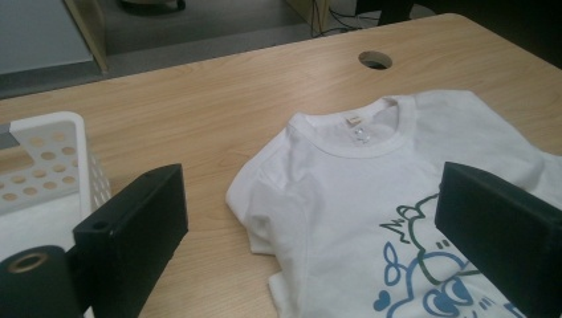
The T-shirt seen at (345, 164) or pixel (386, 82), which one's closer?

The T-shirt seen at (345, 164)

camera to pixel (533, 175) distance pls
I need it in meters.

0.266 m

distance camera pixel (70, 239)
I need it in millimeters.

227 mm

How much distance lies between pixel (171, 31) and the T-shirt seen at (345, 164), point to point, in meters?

1.532 m

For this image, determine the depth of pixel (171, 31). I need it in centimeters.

150.4 cm

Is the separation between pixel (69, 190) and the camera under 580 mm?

Yes

